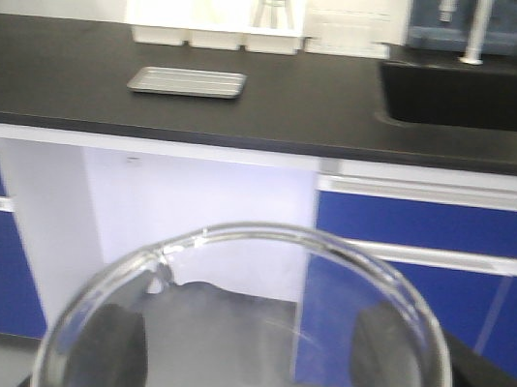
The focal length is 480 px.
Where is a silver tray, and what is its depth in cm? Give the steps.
Location: (186, 81)
Edges: (132, 78), (243, 87)
Size in the image = sqrt((243 - 132)^2 + (87 - 78)^2) = 111 px
Actual size ≈ 25.0 cm
Distance = focal length * actual size / size in the image = 480 * 25.0 / 111 = 108.1 cm
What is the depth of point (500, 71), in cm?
123.5
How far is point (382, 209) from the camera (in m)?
0.91
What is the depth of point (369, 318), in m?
0.11
